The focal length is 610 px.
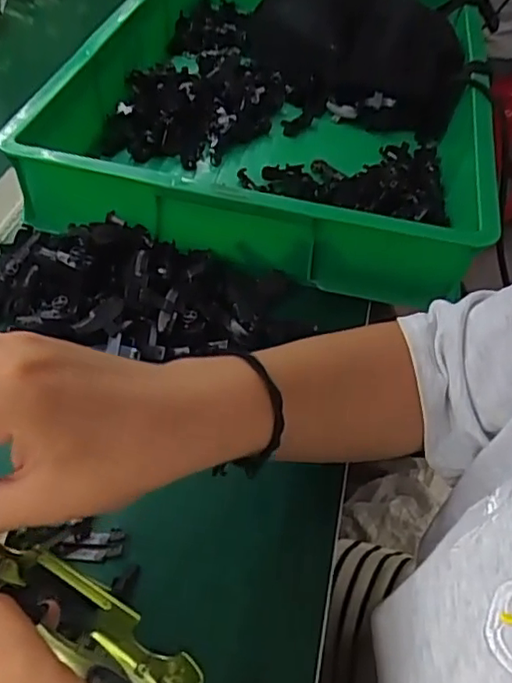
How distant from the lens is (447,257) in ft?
1.390

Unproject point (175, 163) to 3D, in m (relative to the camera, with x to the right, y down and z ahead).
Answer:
(-0.076, -0.167, 0.566)

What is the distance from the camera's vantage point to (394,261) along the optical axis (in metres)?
0.438

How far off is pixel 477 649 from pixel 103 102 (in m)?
0.539

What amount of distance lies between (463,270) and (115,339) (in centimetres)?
24.8

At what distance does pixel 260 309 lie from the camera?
44.4 cm

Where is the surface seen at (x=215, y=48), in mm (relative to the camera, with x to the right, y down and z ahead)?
(-48, -348, 714)

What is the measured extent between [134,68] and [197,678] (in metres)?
0.548

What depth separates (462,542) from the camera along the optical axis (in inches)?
10.02

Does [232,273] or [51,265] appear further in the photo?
[232,273]

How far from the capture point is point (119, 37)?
0.565m

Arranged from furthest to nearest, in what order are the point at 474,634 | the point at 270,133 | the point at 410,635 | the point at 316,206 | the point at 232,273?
the point at 270,133 → the point at 232,273 → the point at 316,206 → the point at 410,635 → the point at 474,634

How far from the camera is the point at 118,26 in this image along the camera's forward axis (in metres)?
0.555

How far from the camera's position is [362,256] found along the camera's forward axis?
44.2 centimetres

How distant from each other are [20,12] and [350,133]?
54.8 centimetres

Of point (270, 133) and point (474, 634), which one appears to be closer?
point (474, 634)

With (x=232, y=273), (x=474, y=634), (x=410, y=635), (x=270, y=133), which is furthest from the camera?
(x=270, y=133)

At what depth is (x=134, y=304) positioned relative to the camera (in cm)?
40.8

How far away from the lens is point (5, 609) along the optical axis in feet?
0.698

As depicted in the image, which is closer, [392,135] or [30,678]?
[30,678]

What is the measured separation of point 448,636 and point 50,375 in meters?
0.179

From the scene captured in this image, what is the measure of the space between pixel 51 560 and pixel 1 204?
36.0 cm

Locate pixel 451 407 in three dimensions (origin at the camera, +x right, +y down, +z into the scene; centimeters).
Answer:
(11.0, 3.7, 34.5)
